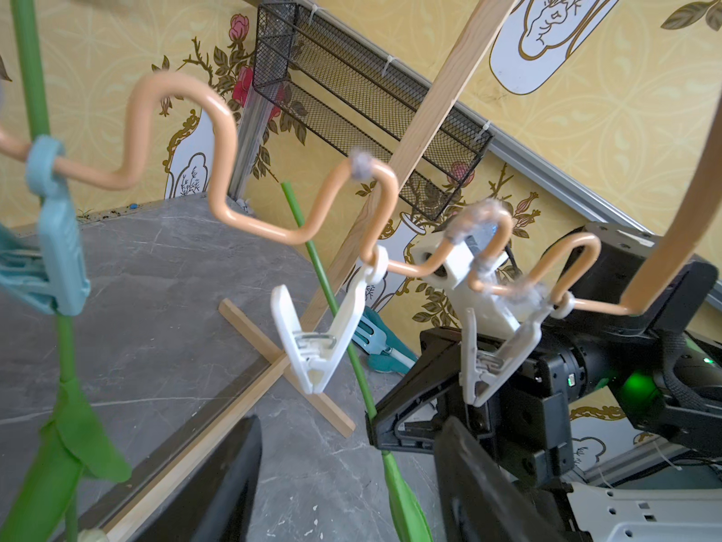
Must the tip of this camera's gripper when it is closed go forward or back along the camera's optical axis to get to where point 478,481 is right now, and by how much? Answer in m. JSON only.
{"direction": "back", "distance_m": 0.025}

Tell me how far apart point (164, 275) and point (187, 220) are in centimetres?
15.5

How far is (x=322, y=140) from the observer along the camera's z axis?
660 millimetres

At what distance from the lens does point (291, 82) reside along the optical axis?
0.634 meters

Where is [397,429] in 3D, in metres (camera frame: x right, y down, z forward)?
(0.022, 0.090, 0.188)

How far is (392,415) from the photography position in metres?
0.182

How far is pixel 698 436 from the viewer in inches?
8.00

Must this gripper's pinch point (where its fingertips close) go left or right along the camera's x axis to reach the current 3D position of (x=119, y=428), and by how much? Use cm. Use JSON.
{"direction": "left", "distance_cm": 25.4}

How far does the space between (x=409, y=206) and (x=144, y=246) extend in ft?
1.631

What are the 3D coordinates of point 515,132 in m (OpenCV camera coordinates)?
(0.265, -0.225, 0.535)

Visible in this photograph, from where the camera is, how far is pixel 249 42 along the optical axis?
568 millimetres

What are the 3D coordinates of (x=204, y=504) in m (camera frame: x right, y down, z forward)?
(-0.032, 0.044, 0.060)

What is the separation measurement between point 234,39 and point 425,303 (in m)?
0.627

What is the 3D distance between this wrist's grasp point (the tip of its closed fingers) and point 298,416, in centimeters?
37.4

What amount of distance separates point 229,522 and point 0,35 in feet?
1.679

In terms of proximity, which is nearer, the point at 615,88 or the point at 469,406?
the point at 469,406

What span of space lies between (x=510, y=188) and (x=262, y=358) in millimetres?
511

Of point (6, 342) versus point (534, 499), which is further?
point (6, 342)

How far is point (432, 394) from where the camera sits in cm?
18.8

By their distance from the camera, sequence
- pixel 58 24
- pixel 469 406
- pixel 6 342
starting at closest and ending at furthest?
pixel 469 406 < pixel 6 342 < pixel 58 24

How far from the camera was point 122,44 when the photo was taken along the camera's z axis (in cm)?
39.3

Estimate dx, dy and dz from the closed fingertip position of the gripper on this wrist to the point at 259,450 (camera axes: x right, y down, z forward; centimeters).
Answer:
(-2.6, 0.5, -0.2)

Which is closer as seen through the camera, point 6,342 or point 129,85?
point 6,342

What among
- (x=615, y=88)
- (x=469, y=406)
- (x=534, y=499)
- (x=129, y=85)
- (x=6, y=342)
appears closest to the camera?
(x=469, y=406)

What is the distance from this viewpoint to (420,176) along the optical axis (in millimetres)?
608

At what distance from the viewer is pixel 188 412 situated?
1.172 ft

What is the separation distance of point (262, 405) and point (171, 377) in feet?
0.397
